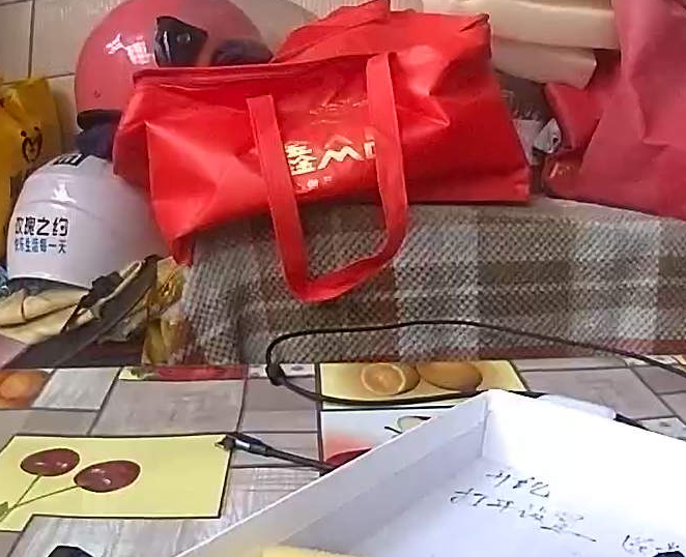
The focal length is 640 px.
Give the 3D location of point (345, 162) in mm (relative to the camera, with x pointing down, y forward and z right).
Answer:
(-107, 576, 2)

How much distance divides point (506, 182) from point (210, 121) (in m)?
0.305

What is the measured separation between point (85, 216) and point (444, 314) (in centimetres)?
41.2

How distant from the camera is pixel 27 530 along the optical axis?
10.90 inches

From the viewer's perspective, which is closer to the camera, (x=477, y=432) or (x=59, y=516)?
(x=59, y=516)

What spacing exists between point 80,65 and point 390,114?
0.408 metres

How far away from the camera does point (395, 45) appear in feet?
2.024

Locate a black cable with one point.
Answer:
(480,324)

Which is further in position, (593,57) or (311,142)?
(593,57)

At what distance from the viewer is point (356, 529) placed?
0.259m

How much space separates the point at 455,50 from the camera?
598 mm

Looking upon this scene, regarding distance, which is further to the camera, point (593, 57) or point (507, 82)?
point (507, 82)

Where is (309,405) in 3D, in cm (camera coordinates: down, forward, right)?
(8.9, 44.3, -2.4)

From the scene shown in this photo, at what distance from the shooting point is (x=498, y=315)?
2.069 feet

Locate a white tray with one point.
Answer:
(294,503)

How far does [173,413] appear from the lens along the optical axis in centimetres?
42.4

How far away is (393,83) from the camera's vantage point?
587mm

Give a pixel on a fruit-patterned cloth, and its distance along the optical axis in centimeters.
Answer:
(87, 472), 34.1 centimeters

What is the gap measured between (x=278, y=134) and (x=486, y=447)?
36.7 cm

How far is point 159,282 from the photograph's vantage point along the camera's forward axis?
2.300ft
